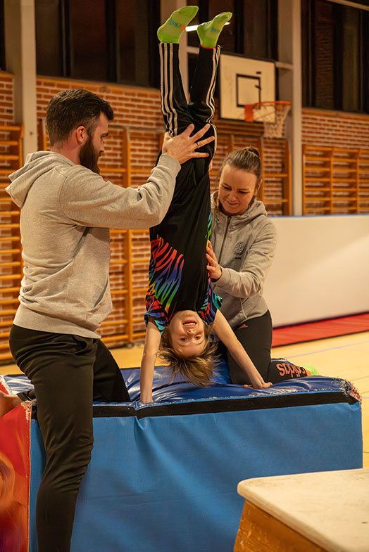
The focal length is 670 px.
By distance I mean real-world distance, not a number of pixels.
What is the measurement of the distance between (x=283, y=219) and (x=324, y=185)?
204 centimetres

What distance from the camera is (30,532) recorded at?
83.3 inches

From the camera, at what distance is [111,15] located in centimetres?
705

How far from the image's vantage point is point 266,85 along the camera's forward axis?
8118mm

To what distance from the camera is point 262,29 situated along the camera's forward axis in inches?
335

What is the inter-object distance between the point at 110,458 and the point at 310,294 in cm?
604

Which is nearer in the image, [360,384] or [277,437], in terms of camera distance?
[277,437]

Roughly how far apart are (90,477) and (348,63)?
341 inches

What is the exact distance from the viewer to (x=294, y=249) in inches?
304

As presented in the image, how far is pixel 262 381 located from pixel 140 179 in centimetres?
487

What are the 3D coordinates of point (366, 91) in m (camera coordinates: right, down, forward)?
(2.67, -2.70, 9.89)

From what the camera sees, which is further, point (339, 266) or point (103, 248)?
point (339, 266)

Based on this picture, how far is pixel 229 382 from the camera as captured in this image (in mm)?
2934

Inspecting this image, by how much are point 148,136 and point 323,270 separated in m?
2.66

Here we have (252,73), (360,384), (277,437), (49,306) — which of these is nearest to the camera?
(49,306)

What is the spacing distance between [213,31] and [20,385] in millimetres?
1544

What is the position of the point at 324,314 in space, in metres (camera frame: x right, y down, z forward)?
(1.71, 0.47, 8.24)

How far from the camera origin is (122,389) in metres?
2.44

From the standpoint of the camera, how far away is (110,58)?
7.09 metres

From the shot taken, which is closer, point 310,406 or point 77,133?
point 77,133

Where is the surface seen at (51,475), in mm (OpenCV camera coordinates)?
(-385, 577, 1946)

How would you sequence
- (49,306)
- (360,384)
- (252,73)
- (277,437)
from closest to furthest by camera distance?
(49,306)
(277,437)
(360,384)
(252,73)

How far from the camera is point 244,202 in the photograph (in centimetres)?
292
